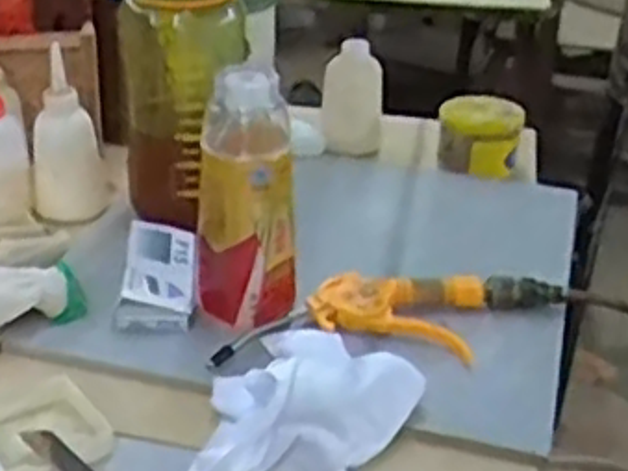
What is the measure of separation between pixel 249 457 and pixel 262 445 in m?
0.010

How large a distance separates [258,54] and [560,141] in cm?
197.3

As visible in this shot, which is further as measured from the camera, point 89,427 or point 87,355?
point 87,355

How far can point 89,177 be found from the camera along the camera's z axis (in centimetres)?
91.6

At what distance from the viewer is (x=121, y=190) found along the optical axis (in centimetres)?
96.2

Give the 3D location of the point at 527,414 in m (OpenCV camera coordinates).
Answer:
(0.143, 0.121, 0.712)

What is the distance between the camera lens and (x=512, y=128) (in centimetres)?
103.8

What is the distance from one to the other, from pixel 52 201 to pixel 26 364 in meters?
0.238

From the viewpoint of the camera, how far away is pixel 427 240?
0.989m

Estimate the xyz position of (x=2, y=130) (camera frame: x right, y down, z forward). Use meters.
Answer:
(-0.274, -0.092, 0.893)

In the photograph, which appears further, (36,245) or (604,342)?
(604,342)

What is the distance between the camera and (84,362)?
71.6 centimetres

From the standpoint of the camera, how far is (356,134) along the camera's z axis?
3.510ft

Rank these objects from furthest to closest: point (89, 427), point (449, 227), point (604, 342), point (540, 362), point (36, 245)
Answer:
point (604, 342), point (449, 227), point (36, 245), point (540, 362), point (89, 427)

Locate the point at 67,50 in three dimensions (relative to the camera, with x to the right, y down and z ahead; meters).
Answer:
(-0.242, -0.181, 1.002)

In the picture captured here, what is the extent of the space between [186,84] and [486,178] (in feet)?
1.141

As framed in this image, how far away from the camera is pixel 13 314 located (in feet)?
2.435

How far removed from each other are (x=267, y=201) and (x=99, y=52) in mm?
381

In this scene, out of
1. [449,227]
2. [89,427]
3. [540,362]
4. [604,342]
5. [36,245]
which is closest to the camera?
[89,427]

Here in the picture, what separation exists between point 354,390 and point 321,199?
0.372m

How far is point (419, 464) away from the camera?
0.681 m

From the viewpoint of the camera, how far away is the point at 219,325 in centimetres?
77.5
